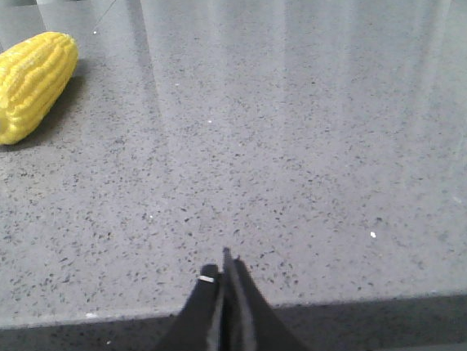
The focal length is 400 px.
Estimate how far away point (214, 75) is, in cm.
37.0
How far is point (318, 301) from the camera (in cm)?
16.5
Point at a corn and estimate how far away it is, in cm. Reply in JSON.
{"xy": [5, 98], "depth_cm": 26.3}
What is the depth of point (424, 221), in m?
0.197
